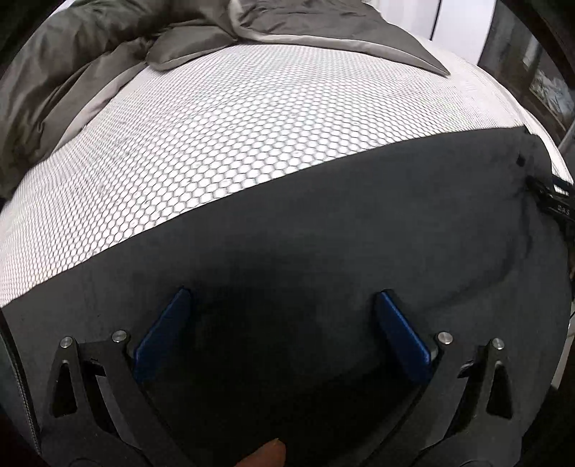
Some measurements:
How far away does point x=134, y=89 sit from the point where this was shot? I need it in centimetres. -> 28.8 centimetres.
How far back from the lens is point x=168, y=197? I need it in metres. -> 0.142 metres.
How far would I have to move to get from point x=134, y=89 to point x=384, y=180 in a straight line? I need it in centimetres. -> 44.8 centimetres.
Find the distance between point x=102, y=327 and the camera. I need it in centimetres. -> 9.8 centimetres.
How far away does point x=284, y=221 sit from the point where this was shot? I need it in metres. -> 0.135 metres.
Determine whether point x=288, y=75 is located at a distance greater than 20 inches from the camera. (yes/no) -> No.
